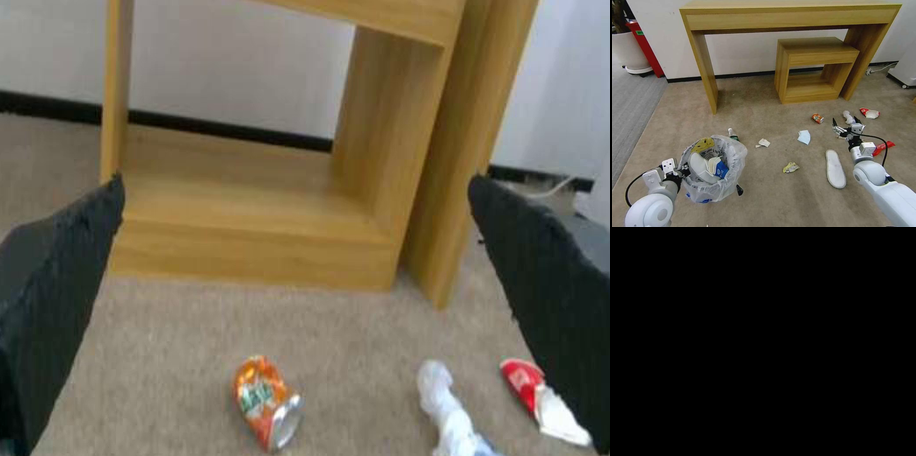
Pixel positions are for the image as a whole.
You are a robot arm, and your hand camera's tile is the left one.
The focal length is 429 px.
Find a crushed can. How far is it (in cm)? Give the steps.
Pixel: (269, 412)
Edge pixels: (244, 421), (287, 385)
Apparent size = sqrt((287 - 244)**2 + (421 - 385)**2) = 56 px
Physical size ~ 7.7 cm
Distance from the camera = focal length * physical size / apparent size = 429 * 7.7 / 56 = 59.0 cm
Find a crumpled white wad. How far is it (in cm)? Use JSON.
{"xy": [447, 417], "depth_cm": 58.5}
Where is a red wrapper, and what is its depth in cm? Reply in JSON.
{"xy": [536, 400], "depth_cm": 67.5}
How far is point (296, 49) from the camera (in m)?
1.29
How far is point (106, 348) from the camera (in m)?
0.62
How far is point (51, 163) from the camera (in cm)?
101.4
